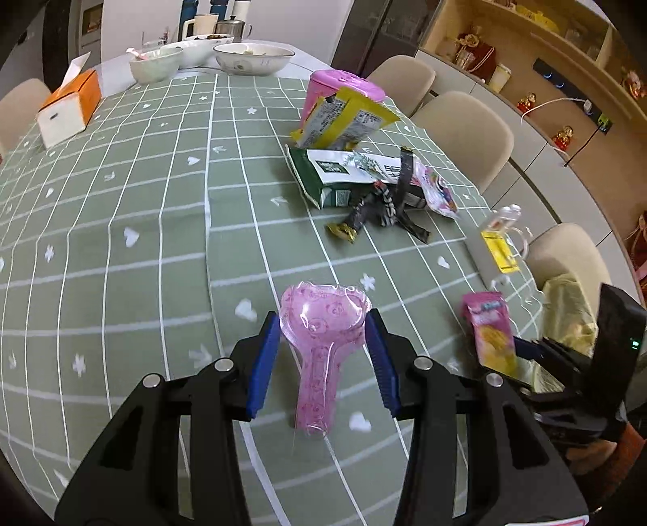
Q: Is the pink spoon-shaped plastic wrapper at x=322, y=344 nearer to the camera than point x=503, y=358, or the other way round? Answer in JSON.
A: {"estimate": "pink spoon-shaped plastic wrapper at x=322, y=344"}
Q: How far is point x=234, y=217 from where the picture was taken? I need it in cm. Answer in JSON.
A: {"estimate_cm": 20}
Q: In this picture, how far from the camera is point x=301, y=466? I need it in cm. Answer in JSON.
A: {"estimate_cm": 11}
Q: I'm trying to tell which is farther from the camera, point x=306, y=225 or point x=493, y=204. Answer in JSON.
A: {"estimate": "point x=493, y=204"}
